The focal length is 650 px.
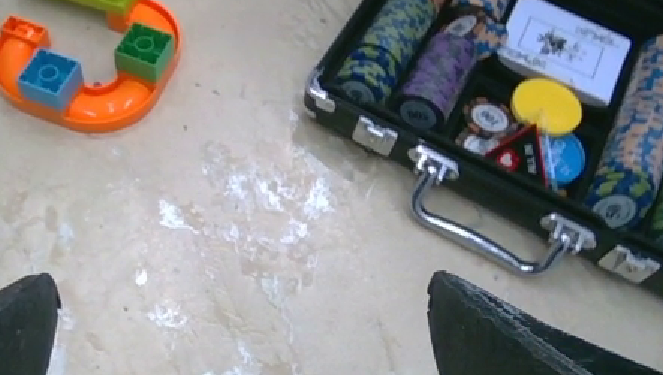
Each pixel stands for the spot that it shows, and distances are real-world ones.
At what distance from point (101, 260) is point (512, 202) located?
0.27 metres

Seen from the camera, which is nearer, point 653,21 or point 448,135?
point 448,135

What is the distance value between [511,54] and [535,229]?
0.14 meters

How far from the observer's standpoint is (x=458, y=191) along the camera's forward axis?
0.46 metres

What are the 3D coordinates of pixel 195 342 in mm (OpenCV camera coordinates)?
(-83, 95, 385)

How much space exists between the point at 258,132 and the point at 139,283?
0.14 metres

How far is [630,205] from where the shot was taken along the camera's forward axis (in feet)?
1.49

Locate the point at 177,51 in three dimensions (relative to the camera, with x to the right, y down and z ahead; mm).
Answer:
(-116, -101, 477)

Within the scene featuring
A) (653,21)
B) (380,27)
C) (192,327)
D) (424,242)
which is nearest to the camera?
(192,327)

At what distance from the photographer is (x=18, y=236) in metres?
0.40

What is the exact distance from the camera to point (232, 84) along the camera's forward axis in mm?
487

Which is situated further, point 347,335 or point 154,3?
point 154,3

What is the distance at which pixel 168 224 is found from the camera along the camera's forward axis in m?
0.42

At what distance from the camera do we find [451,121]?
476mm

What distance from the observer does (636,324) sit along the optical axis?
0.45 metres

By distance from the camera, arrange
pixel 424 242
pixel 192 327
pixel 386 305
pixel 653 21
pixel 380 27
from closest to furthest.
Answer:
1. pixel 192 327
2. pixel 386 305
3. pixel 424 242
4. pixel 380 27
5. pixel 653 21

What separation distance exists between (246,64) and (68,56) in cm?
13.5

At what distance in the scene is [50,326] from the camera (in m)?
0.14

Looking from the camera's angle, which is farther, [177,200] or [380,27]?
[380,27]

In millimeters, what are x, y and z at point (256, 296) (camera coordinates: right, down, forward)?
(-48, 69, 408)

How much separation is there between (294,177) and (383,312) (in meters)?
0.11

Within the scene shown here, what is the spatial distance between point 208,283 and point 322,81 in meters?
0.16

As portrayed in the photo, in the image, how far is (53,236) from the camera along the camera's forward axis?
40.0 cm
